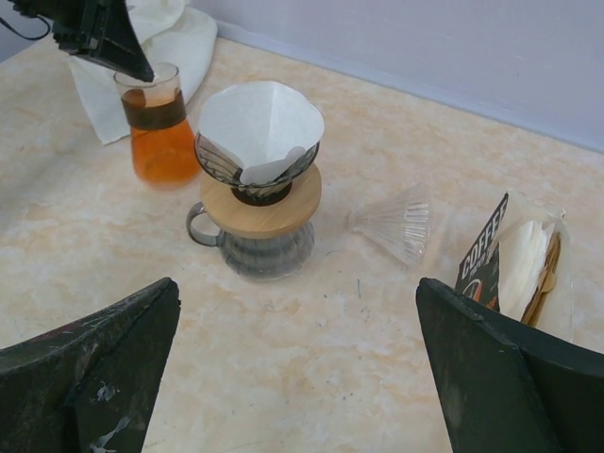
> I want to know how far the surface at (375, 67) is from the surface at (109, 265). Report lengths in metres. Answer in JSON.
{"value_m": 0.527}
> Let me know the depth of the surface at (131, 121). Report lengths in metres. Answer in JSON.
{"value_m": 0.487}
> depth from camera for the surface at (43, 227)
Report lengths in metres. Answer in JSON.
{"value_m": 0.506}
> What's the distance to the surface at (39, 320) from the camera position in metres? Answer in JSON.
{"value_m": 0.434}
